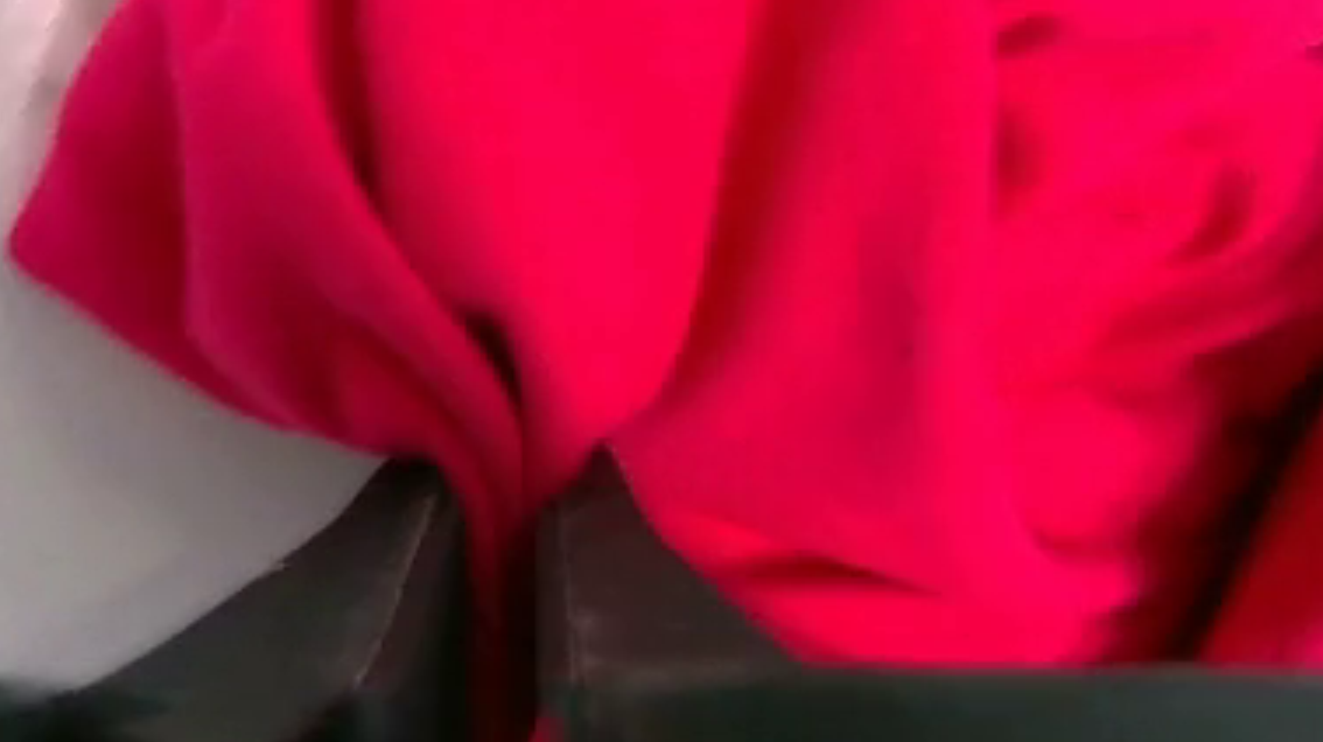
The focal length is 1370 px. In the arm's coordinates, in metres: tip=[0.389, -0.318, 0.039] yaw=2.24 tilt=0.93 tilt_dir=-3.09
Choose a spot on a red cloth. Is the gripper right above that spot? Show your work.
Red cloth: at (806, 61)
Where the gripper would land: (488, 438)
Error right in the image ~ 0.011 m
Error up in the image ~ 0.042 m
Image right, in the arm's axes = (cos(yaw), sin(yaw)) = (cos(2.24), sin(2.24)) = (-0.620, 0.784)
Image up, in the arm's axes = (-sin(yaw), cos(yaw)) = (-0.784, -0.620)
Move = error right * image right + error up * image up = 0.011 * (-0.620, 0.784) + 0.042 * (-0.784, -0.620) = (-0.040, -0.017) m
Target = tip + move = (0.389, -0.318) + (-0.040, -0.017) = (0.349, -0.335) m
Length of the move = sqrt((-0.040)**2 + (-0.017)**2) = 0.043 m
Lined up (within 0.02 m)? 0.043 >= 0.02, so no
